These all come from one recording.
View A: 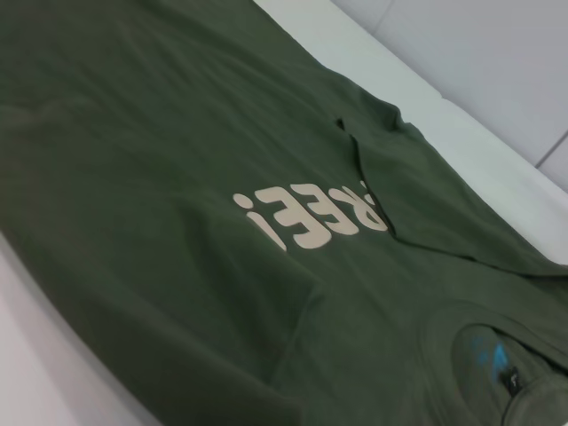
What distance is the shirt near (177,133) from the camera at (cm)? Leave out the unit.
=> 36.3
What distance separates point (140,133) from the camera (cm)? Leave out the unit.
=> 33.9
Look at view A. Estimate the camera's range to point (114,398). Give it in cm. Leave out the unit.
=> 20.1
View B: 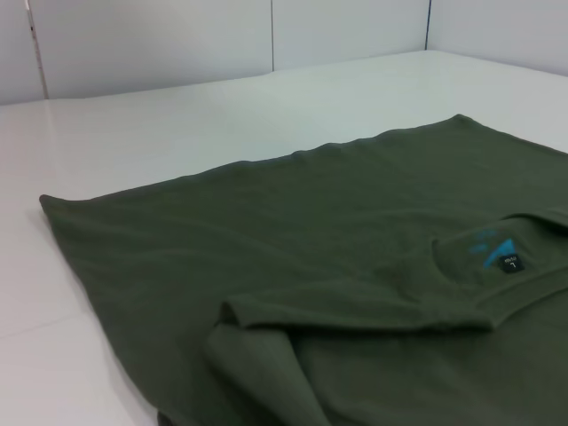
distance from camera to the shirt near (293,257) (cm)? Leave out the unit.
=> 40.5
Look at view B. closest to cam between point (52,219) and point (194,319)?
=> point (194,319)
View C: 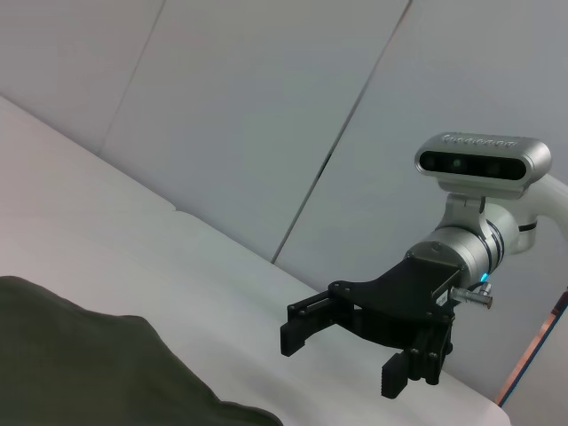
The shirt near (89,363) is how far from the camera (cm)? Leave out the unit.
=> 39.2
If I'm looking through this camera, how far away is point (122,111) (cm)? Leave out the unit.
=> 96.4
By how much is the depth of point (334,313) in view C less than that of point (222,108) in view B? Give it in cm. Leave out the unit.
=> 37.0
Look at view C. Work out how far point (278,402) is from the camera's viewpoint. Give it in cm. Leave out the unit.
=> 47.6
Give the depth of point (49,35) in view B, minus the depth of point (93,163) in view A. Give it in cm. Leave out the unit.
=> 51.4
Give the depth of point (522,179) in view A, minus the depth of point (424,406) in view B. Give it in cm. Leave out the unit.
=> 47.3
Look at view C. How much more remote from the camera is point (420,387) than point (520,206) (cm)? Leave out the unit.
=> 15.4
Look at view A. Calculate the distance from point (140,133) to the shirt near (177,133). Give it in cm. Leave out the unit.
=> 3.1
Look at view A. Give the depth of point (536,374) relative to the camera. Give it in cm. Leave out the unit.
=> 35.2
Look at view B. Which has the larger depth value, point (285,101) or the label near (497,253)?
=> point (285,101)
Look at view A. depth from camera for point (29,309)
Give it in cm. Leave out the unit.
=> 21.0
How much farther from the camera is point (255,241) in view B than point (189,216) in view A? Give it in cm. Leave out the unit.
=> 13.6
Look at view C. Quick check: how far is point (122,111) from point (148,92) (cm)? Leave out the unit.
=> 6.0
